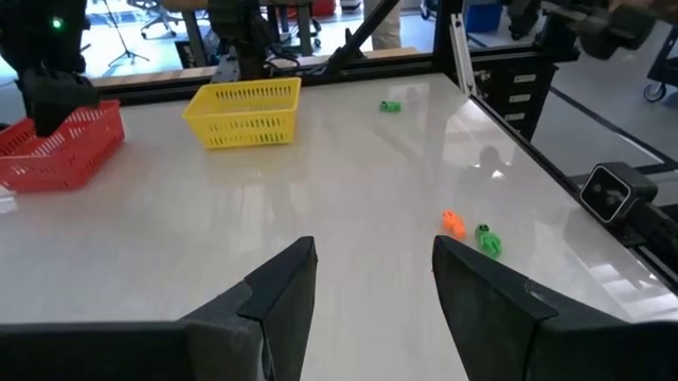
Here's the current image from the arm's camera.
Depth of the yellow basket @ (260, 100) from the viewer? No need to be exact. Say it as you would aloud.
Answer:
Fifty-three centimetres
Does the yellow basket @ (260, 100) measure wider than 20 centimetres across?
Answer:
No
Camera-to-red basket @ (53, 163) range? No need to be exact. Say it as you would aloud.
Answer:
Thirty-nine centimetres
